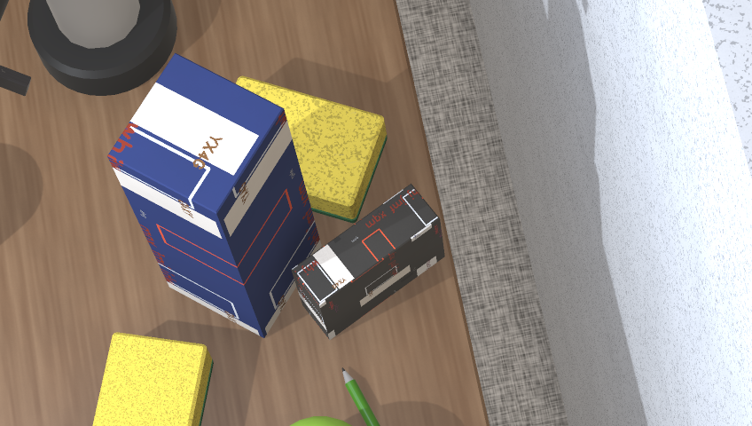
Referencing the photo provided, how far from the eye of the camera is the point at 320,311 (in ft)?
4.554

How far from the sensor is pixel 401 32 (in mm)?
1513

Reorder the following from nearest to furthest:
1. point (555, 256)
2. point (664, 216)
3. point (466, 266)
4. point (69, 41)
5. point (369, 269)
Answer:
point (664, 216), point (369, 269), point (69, 41), point (555, 256), point (466, 266)

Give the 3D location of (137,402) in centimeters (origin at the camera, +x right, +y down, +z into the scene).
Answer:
(-14.6, 11.6, 139.8)

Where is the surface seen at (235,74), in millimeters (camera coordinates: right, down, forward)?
(-93, -91, 1509)

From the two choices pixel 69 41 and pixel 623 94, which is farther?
pixel 69 41

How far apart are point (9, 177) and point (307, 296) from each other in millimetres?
232

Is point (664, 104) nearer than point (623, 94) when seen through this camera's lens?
Yes

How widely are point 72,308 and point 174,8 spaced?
21.6 cm

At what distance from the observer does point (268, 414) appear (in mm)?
1423

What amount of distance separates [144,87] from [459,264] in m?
0.860

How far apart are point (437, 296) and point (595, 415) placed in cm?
49.4

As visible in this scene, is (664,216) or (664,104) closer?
(664,104)

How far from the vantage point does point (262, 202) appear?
1.303 meters

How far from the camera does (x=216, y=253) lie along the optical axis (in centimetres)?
131.4

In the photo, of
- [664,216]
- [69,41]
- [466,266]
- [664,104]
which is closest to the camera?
[664,104]

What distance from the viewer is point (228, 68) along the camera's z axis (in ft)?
4.959

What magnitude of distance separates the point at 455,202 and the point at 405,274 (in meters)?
0.924

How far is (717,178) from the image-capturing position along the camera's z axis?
977mm

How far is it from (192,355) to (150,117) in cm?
20.2

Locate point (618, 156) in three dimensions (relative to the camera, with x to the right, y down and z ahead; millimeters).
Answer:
(142, -33, 1335)

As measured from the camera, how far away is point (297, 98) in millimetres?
1464

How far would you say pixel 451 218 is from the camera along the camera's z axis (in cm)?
234.5
